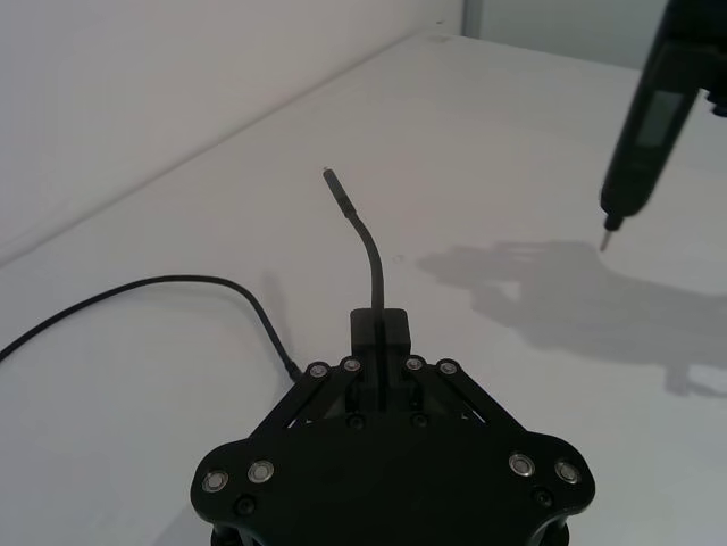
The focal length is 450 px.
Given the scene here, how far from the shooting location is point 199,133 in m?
0.426

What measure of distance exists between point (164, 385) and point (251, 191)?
19.3cm

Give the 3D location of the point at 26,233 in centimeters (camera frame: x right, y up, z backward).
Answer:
(-25.7, 3.1, -33.8)

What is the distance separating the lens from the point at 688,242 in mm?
320

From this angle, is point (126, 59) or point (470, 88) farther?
point (470, 88)

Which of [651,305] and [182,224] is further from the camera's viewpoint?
[182,224]

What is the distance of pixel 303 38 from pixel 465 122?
19.6 centimetres

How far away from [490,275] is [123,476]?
0.246m

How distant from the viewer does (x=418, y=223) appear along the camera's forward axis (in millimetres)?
349

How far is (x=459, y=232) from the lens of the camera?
340 millimetres

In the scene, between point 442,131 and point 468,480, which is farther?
point 442,131

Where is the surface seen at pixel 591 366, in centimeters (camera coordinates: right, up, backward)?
(13.0, -5.2, -25.3)

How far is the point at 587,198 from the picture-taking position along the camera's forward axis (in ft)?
1.182

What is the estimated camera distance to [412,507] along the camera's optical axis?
0.088 meters

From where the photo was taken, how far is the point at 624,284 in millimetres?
294

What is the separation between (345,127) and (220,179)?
0.470 feet

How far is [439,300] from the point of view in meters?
0.294
